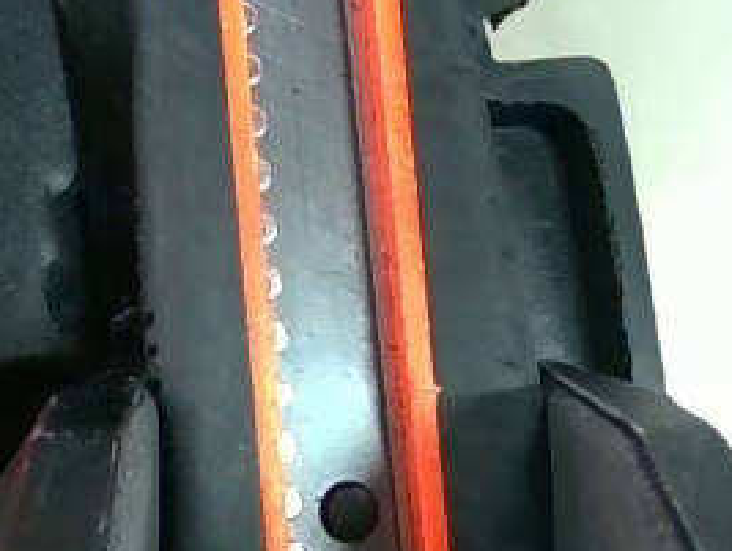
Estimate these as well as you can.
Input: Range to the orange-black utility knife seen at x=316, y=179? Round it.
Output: 11 cm
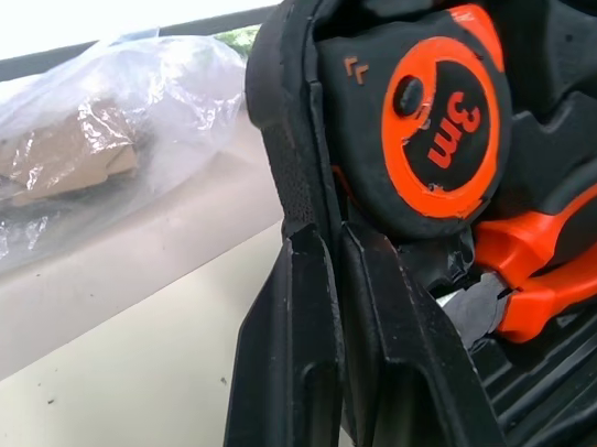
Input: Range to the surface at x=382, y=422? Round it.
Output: 6 cm
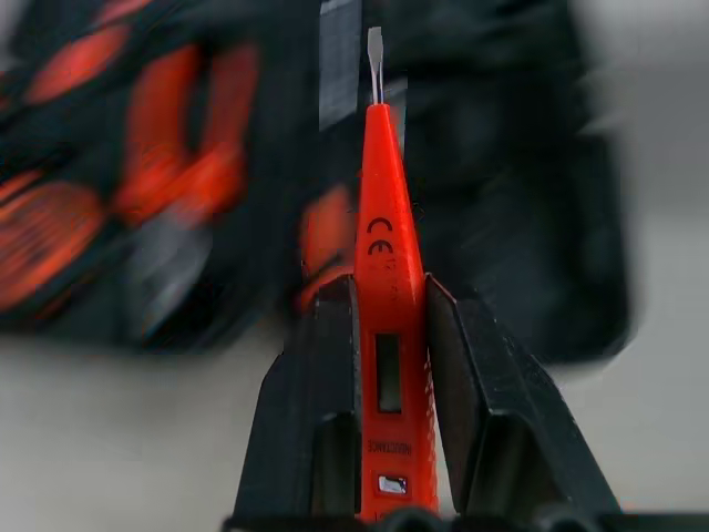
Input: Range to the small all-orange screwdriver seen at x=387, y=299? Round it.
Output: 9 cm
